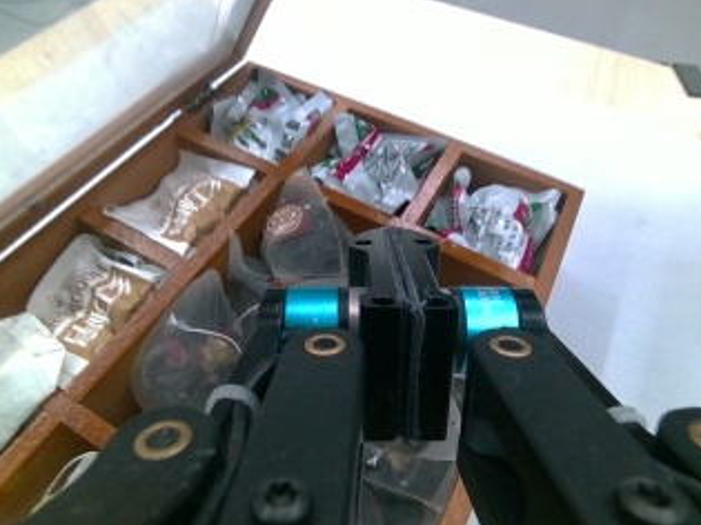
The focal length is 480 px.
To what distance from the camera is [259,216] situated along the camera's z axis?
0.212 m

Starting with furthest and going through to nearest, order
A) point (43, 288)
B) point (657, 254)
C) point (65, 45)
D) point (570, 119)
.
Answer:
point (570, 119)
point (657, 254)
point (43, 288)
point (65, 45)

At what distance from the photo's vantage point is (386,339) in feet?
0.283

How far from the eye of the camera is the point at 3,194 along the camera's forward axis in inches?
6.73

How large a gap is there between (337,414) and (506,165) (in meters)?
0.201

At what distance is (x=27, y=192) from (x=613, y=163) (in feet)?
1.066

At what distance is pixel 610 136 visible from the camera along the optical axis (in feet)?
1.086

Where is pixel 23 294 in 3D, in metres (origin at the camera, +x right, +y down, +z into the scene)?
(-0.130, 0.013, 0.190)

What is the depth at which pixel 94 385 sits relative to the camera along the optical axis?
0.161 m

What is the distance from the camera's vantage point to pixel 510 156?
1.026ft

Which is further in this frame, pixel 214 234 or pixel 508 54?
pixel 508 54

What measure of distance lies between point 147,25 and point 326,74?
7.85 inches

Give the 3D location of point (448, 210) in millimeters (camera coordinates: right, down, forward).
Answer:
(46, -24, 226)

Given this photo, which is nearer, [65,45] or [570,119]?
[65,45]

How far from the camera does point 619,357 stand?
0.234 m

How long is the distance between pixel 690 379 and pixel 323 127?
0.215 m

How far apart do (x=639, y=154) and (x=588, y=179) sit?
0.163ft

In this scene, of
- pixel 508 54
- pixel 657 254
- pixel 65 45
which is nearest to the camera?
pixel 65 45

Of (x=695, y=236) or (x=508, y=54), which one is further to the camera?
(x=508, y=54)

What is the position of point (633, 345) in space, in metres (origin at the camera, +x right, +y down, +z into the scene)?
(0.139, 0.041, 0.237)

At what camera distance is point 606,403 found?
6.8cm

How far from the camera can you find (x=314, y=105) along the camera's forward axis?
0.832ft
